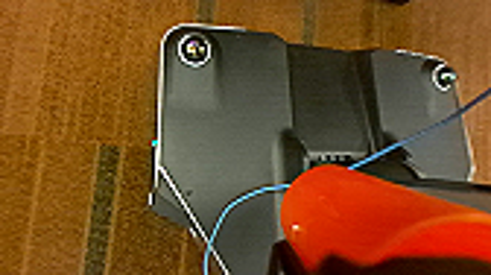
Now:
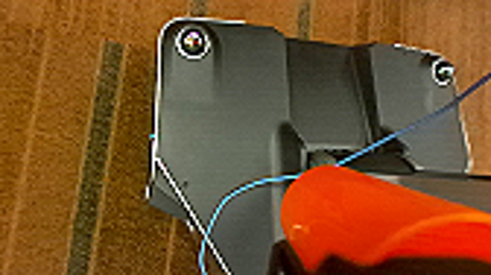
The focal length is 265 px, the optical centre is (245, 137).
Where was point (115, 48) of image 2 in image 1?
[112, 151]
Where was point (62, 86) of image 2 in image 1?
[58, 197]
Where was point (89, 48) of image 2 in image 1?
[84, 154]
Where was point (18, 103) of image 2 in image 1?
[12, 220]
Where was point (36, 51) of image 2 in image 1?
[30, 162]
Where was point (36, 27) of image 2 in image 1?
[30, 137]
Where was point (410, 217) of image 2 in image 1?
on the gripper
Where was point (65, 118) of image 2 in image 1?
[61, 230]
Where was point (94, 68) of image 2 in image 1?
[91, 175]
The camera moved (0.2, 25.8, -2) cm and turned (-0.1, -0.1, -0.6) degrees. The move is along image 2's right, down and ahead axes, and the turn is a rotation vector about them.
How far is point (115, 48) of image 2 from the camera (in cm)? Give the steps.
In image 1: (112, 151)
Lens distortion: small
Without the rotation = (112, 151) rotated by (0.1, 0.1, 0.6) degrees = (112, 149)
Disparity in y = 149 − 48 = 101 px
Pixels from centre = 149 − 137 = 12 px
Depth = (focal length × move down − pixels from centre × move ahead) / disparity = (265 × 25.8 − 12 × (-2)) / 101 = (6837 − (-24)) / 101 = 6861 / 101 = 67.9 cm
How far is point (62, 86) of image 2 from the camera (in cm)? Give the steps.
In image 1: (58, 197)
Lens distortion: small
Without the rotation = (58, 197) rotated by (0.1, 0.1, 0.6) degrees = (58, 194)
Disparity in y = 194 − 86 = 108 px
Pixels from centre = 194 − 137 = 57 px
Depth = (focal length × move down − pixels from centre × move ahead) / disparity = (265 × 25.8 − 57 × (-2)) / 108 = (6837 − (-114)) / 108 = 6951 / 108 = 64.4 cm
